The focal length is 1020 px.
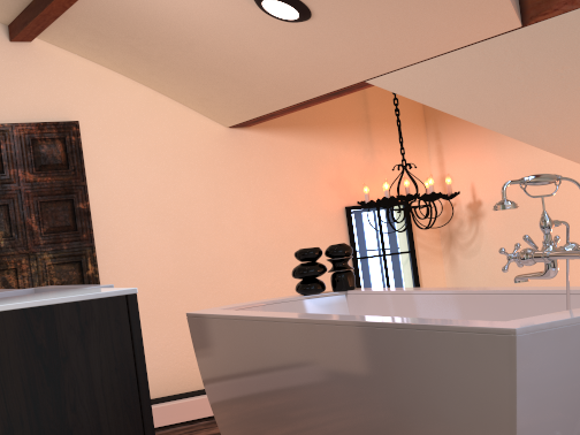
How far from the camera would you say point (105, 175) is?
17.9 feet

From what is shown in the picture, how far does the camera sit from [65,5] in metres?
4.64

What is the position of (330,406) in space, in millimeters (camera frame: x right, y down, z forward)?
(128, 587, 3165)

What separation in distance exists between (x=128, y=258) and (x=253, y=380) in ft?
6.55

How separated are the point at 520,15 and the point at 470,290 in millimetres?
987

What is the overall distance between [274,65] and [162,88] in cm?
107

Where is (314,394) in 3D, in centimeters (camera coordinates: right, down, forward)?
(8, 56, 325)

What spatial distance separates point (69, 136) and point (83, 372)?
3.40m

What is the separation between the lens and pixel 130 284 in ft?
18.0

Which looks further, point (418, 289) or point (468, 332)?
point (418, 289)

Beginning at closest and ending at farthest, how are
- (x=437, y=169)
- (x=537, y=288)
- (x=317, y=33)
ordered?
(x=537, y=288) → (x=317, y=33) → (x=437, y=169)

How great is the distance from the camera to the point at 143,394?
7.05 ft

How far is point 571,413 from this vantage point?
242 cm

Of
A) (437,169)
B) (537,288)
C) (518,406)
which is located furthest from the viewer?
(437,169)

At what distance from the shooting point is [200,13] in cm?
439

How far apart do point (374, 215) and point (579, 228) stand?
1.37 m

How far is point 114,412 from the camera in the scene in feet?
6.96

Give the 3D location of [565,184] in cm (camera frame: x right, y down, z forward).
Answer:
(146, -17, 530)

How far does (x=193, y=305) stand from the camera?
18.5ft

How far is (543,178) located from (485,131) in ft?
10.5

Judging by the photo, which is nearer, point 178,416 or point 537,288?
point 537,288

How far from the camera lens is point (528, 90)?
12.2ft

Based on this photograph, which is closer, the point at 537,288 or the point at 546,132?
the point at 537,288
